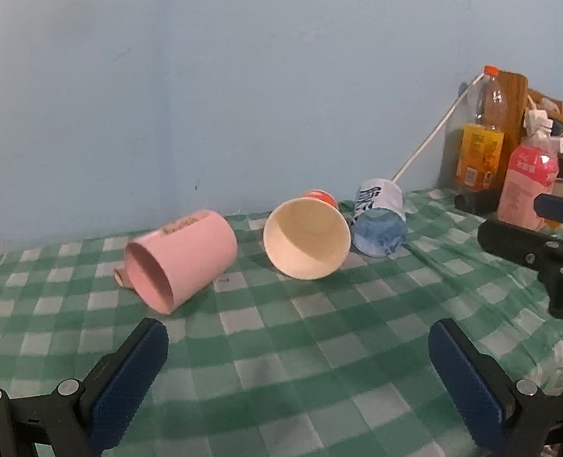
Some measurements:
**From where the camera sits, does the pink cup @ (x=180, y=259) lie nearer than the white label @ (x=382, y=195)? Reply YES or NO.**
YES.

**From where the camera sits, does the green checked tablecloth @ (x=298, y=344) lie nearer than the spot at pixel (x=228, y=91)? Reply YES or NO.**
YES.

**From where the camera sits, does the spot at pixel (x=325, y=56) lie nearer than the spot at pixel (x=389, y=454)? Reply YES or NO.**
NO.

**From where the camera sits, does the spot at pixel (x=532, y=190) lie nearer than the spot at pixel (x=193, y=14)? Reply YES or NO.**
NO.

